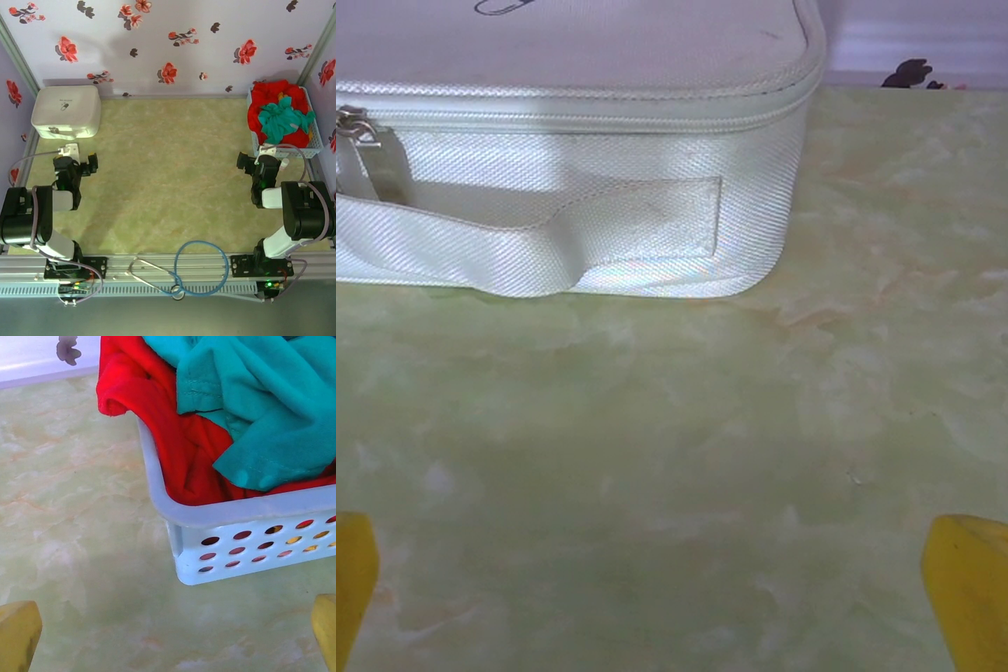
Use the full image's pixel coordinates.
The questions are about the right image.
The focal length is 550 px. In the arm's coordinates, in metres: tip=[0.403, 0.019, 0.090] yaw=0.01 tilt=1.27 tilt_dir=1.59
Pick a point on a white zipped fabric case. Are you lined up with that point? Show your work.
White zipped fabric case: at (502, 154)
Spot straight below the gripper: (653, 635)
Offset right in the picture ≈ -0.050 m
Offset up in the picture ≈ 0.127 m
Picture right, in the arm's axes = (cos(yaw), sin(yaw)) = (cos(0.01), sin(0.01)) = (1.000, 0.010)
Picture up, in the arm's axes = (-sin(yaw), cos(yaw)) = (-0.010, 1.000)
Move = offset right * picture right + offset up * picture up = -0.050 * (1.000, 0.010) + 0.127 * (-0.010, 1.000) = (-0.051, 0.127) m
Target = tip + move = (0.403, 0.019) + (-0.051, 0.127) = (0.352, 0.146) m
Length of the move = sqrt((-0.051)^2 + 0.127^2) = 0.137 m
Lined up (within 0.02 m)? 0.137 >= 0.02, so no
